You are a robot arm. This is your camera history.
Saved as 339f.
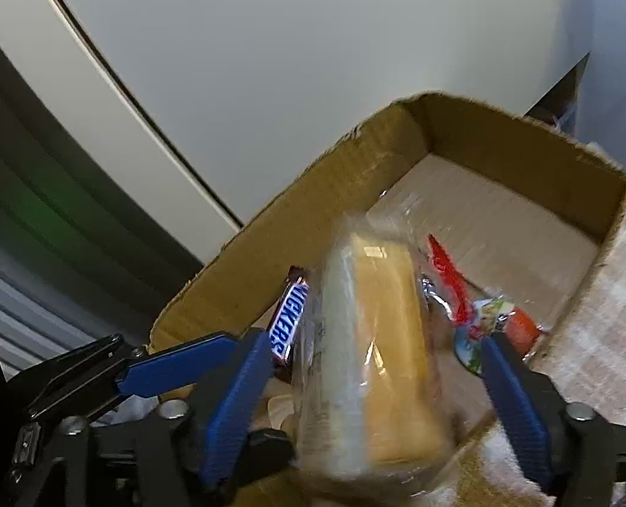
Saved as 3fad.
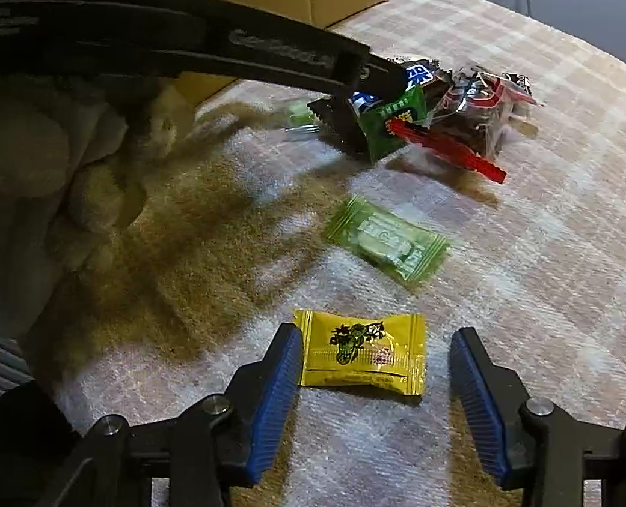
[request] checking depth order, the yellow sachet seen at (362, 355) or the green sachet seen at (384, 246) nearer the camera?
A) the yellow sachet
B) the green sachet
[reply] A
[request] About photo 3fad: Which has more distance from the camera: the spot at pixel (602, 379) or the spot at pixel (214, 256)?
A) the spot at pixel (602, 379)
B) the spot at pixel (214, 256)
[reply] B
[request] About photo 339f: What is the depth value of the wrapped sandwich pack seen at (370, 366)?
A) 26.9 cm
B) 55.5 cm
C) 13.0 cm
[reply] C
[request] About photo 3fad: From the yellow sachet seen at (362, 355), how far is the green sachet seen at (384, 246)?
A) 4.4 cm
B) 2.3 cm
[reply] A
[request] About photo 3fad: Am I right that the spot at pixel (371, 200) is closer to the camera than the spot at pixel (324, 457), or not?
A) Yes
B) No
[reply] B
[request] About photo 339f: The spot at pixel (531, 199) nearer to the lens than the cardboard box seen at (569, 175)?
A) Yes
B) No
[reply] B
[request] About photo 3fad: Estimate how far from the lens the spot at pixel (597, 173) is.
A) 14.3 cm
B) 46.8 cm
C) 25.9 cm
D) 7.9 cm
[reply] A
